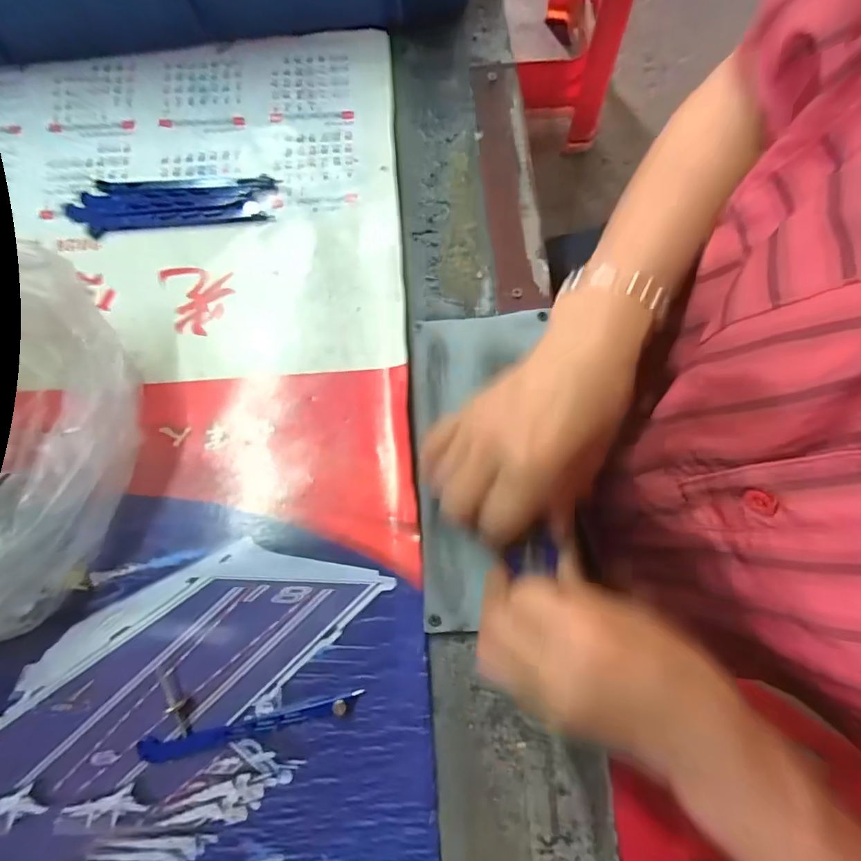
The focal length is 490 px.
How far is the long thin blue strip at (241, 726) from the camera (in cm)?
27.9
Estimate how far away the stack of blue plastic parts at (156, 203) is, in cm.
34.7
